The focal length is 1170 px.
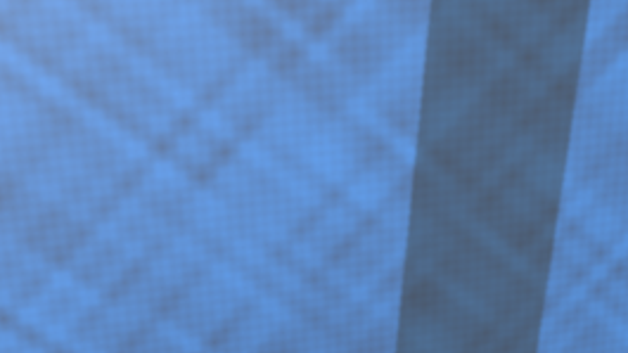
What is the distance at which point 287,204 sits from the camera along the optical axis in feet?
0.41

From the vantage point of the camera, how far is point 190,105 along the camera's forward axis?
117 mm

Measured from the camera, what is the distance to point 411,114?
0.12 m

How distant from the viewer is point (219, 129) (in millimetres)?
119

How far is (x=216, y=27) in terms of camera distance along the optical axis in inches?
4.50
